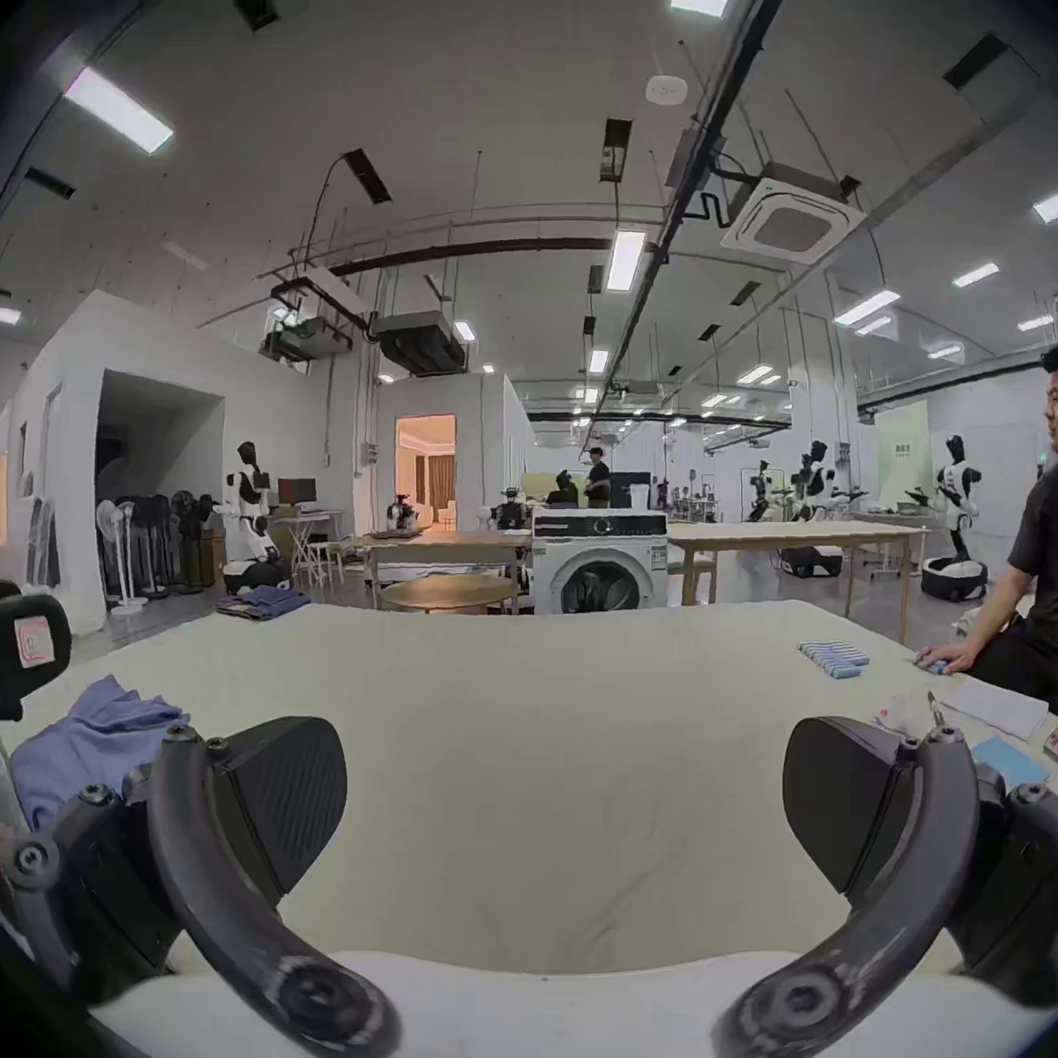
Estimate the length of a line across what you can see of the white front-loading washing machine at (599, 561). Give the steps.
True span ~ 58.4 cm
Endpoints: (532, 561), (667, 561)
Span in the image = 667 - 532 = 135 px
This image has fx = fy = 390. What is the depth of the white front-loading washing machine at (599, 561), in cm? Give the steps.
Distance = focal length * true span / span in the image = 390 * 58.4 / 135 = 168.7 cm
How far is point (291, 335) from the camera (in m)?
4.392
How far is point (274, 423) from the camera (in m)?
4.586
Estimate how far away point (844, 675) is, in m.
0.616
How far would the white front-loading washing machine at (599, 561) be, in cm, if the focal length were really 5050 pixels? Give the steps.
Distance = focal length * true span / span in the image = 5050 * 58.4 / 135 = 2184.6 cm
